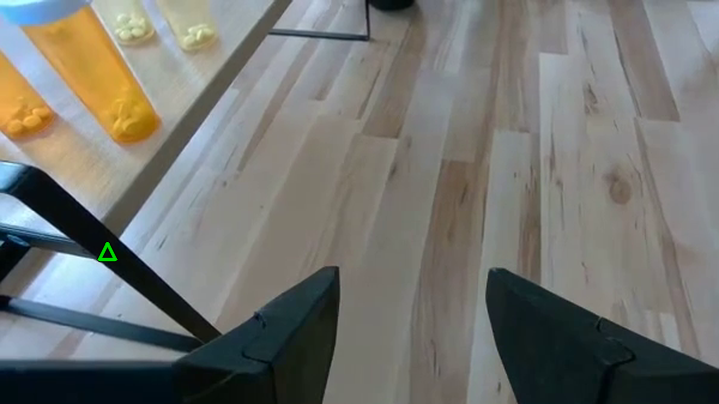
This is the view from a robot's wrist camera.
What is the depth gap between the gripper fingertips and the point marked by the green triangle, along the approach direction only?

About 4.0 cm, forward only.

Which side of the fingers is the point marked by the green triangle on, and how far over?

Maybe 11.9 cm to the left.

